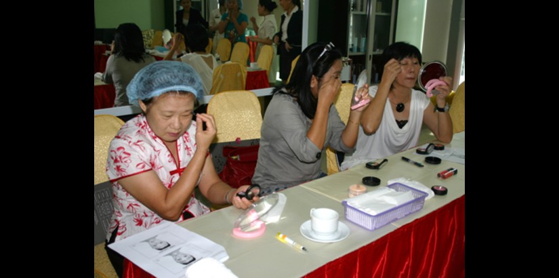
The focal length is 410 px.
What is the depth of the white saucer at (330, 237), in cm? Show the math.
Endpoints: (299, 230), (350, 233)
True size ≈ 14.4 cm
Size in pixels = √((350 - 299)² + (233 - 230)²) = 51 px
Distance = focal length · true size / size in pixels = 410 · 14.4 / 51 = 115.8 cm
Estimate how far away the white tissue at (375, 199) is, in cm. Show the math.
Endpoints: (356, 208), (411, 190)
True size ≈ 18.3 cm
Size in pixels = √((411 - 356)² + (208 - 190)²) = 58 px
Distance = focal length · true size / size in pixels = 410 · 18.3 / 58 = 129.4 cm
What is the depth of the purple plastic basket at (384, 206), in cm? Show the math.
Endpoints: (347, 220), (427, 193)
True size ≈ 25.7 cm
Size in pixels = √((427 - 347)² + (220 - 193)²) = 84 px
Distance = focal length · true size / size in pixels = 410 · 25.7 / 84 = 125.4 cm
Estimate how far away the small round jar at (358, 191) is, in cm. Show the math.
Endpoints: (348, 194), (366, 188)
True size ≈ 7.0 cm
Size in pixels = √((366 - 348)² + (194 - 188)²) = 19 px
Distance = focal length · true size / size in pixels = 410 · 7.0 / 19 = 151.1 cm
